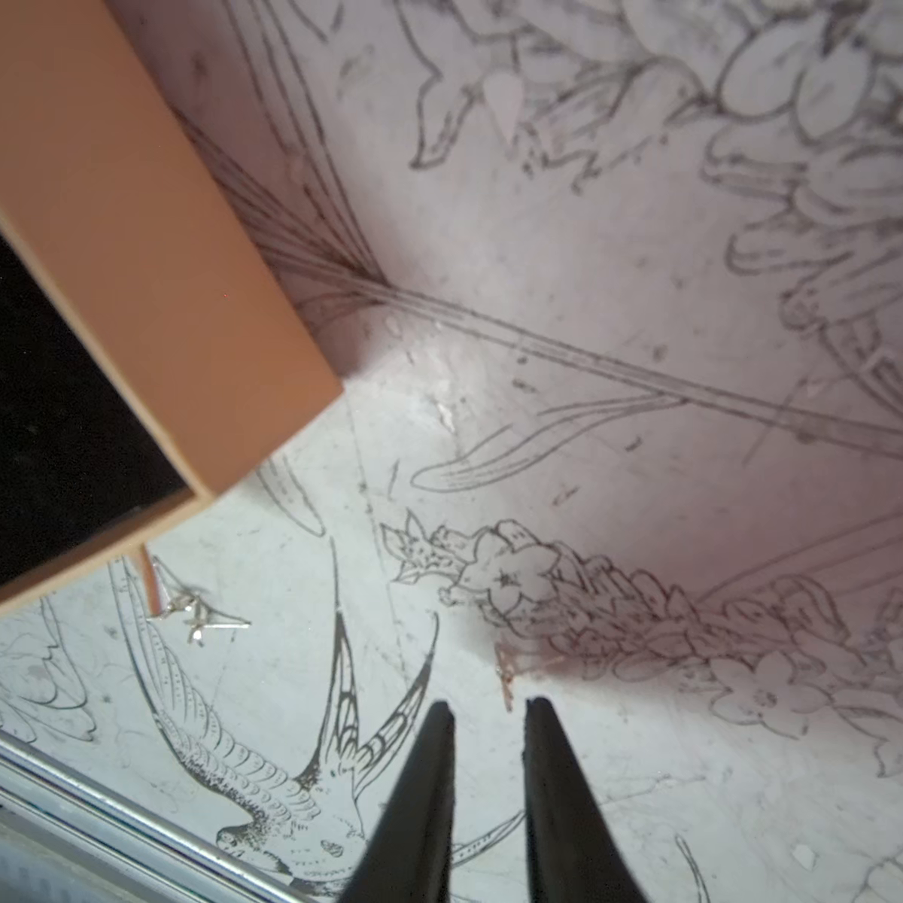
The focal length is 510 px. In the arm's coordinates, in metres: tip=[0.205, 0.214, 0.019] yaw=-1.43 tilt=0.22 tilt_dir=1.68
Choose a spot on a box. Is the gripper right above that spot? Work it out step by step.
Box: at (51, 359)
Going straight down, the gripper lands at: (506, 667)
Offset right in the image: about -0.060 m
Offset up in the image: about 0.066 m
Image right, in the arm's axes = (cos(yaw), sin(yaw)) = (cos(-1.43), sin(-1.43)) = (0.140, -0.990)
Image up, in the arm's axes = (-sin(yaw), cos(yaw)) = (0.990, 0.140)
Move = offset right * image right + offset up * image up = -0.060 * (0.140, -0.990) + 0.066 * (0.990, 0.140) = (0.057, 0.069) m
New position = tip + move = (0.205, 0.214) + (0.057, 0.069) = (0.262, 0.283) m
Distance to move = sqrt(0.057^2 + 0.069^2) = 0.089 m
Lined up (within 0.02 m)? 0.089 >= 0.02, so no
